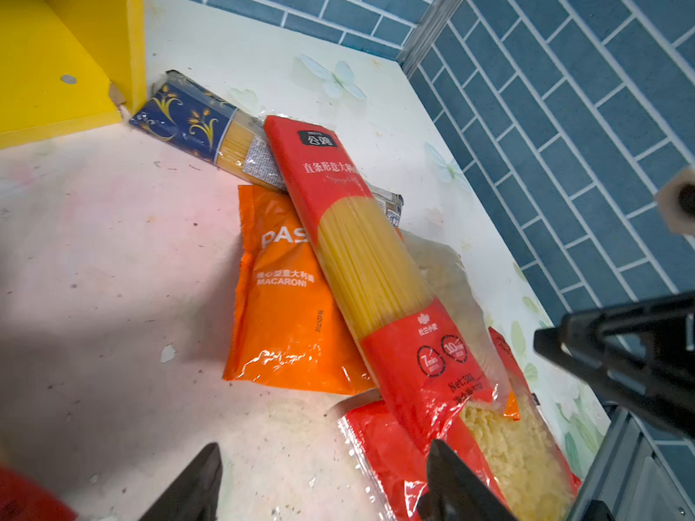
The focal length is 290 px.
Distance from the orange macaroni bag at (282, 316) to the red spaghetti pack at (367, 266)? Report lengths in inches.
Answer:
approx. 2.9 inches
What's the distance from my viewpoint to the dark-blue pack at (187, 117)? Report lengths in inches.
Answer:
approx. 10.2 inches
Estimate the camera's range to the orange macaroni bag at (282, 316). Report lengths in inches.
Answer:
approx. 8.0 inches
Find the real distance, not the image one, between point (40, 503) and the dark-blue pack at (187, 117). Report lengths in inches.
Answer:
approx. 10.4 inches
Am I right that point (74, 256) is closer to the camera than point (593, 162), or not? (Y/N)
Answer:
Y
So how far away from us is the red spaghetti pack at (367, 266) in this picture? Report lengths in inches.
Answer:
approx. 8.9 inches
